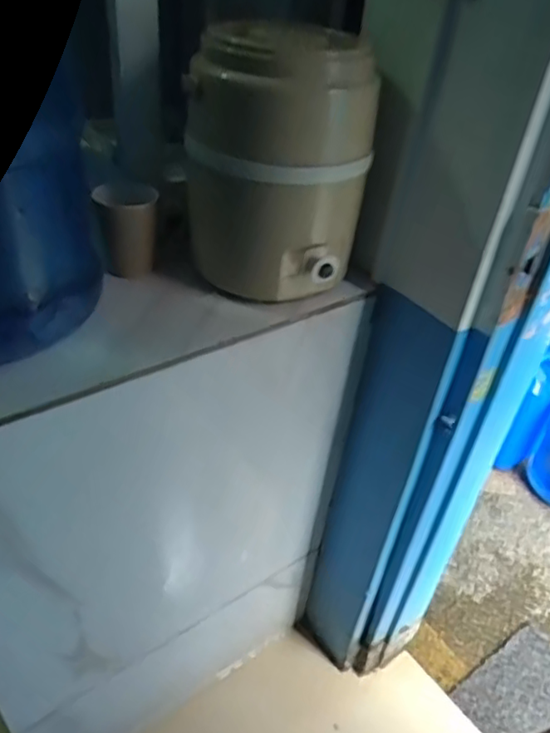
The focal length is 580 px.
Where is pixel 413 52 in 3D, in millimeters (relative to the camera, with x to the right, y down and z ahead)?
(147, -334, 619)

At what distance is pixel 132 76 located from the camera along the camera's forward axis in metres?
0.699

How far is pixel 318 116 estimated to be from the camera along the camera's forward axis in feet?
1.995

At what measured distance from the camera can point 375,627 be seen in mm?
1161

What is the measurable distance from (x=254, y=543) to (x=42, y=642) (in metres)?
0.388

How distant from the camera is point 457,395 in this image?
2.555 ft

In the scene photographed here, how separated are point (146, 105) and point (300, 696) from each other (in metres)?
1.131

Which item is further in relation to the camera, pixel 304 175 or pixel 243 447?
pixel 243 447

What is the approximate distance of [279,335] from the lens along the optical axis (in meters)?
0.712

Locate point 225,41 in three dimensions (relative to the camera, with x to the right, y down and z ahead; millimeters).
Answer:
(-52, -340, 608)

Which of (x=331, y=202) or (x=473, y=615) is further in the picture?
(x=473, y=615)

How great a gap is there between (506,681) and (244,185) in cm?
139.4

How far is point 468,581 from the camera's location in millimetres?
1654

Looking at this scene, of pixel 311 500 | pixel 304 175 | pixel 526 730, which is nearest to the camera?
pixel 304 175

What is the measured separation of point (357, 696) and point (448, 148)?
3.606 ft

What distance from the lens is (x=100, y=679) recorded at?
93.7cm

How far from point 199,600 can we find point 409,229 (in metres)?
0.732

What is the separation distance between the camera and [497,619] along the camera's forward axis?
62.07 inches

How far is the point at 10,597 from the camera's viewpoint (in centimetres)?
67.9

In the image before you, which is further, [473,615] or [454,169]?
[473,615]

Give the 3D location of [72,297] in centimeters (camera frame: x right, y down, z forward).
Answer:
(-21.1, -7.2, 60.7)

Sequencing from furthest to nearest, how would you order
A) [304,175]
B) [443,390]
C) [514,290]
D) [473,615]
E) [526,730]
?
1. [473,615]
2. [526,730]
3. [443,390]
4. [514,290]
5. [304,175]

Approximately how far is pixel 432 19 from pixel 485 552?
1.535 meters
